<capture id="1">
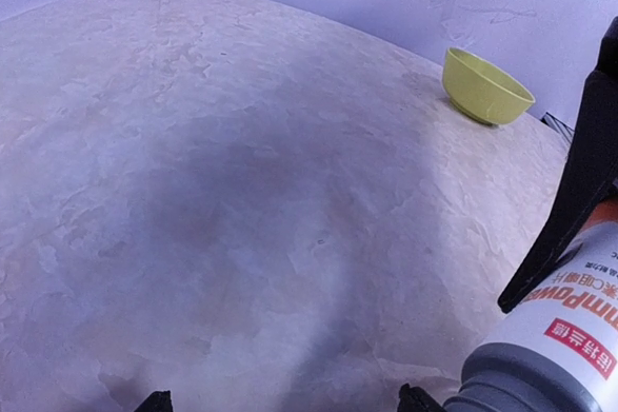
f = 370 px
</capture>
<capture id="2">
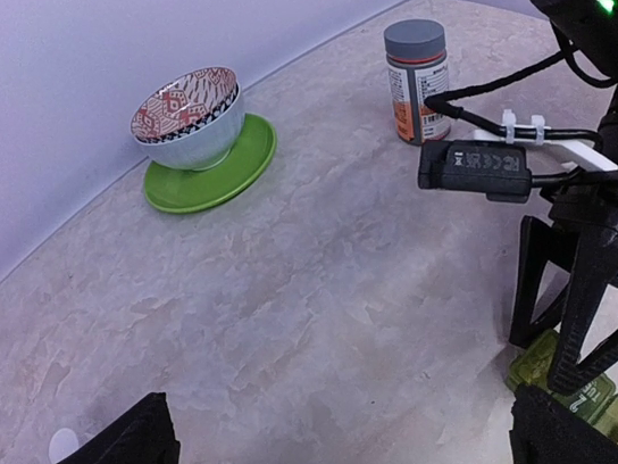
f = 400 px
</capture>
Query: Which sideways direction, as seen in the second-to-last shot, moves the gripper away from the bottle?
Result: Left
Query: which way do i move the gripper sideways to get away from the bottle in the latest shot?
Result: Left
